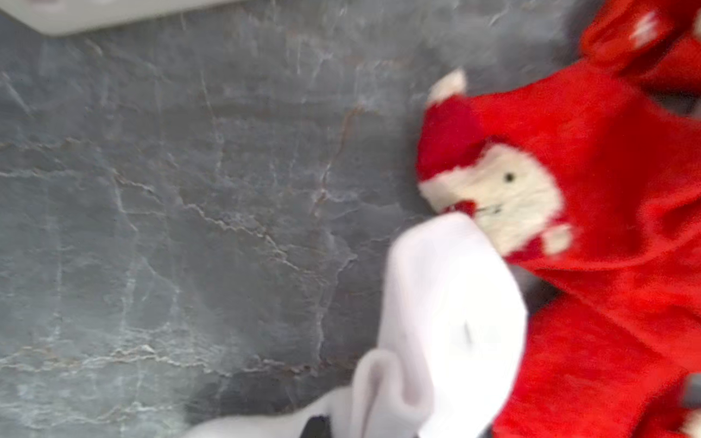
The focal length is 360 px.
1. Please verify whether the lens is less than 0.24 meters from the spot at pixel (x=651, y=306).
Yes.
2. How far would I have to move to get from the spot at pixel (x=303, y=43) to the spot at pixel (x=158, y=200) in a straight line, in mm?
76 millimeters.
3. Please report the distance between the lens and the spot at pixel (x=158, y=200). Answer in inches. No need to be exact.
5 inches.
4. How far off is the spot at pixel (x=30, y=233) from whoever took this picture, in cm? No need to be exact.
13 centimeters.
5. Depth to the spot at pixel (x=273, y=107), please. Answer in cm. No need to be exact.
14 centimeters.
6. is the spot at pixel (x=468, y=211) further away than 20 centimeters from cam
No.
